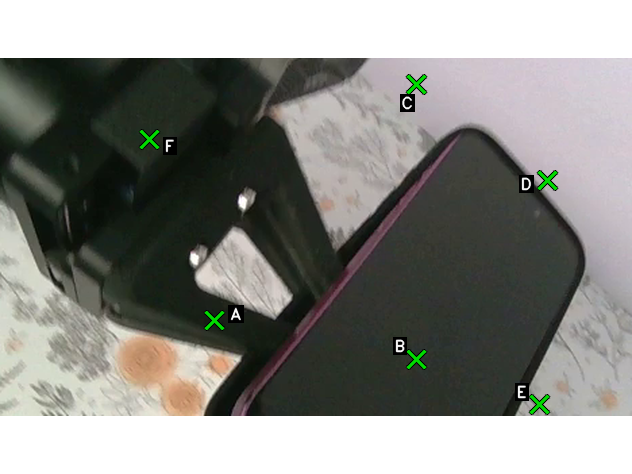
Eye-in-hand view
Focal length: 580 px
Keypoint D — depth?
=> 55.6 centimeters.
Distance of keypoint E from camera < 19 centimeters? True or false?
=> false
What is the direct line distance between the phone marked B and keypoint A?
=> Straight line: 6.1 centimeters.
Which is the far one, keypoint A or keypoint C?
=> My answer is keypoint C.
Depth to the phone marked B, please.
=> Around 17.0 centimeters.
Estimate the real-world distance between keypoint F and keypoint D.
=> It comes to 49.9 centimeters.
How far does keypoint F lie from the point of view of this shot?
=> Keypoint F sits about 13.1 centimeters away.
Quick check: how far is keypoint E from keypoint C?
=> Close to 35.7 centimeters.
